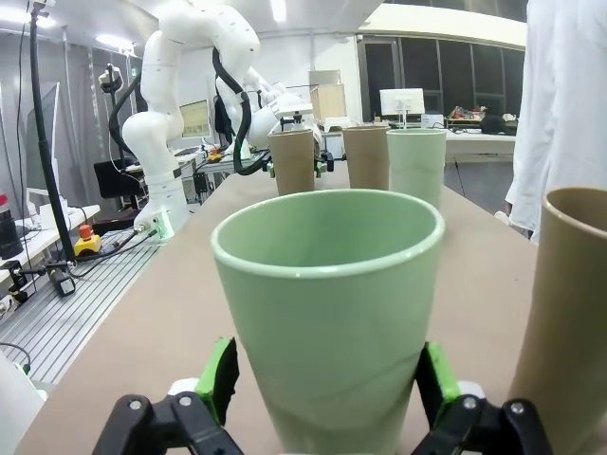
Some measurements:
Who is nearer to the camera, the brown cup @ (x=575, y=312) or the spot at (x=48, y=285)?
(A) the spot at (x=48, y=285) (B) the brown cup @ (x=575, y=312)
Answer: B
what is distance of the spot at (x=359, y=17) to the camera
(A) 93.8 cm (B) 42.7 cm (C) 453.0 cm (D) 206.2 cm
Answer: C
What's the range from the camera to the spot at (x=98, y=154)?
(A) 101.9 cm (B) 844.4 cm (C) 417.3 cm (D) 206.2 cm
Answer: C
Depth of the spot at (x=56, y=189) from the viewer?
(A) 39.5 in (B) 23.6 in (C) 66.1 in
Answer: B
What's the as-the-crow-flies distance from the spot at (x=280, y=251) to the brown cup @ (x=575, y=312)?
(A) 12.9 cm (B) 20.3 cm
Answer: A
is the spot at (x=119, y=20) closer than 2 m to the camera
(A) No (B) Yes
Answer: A
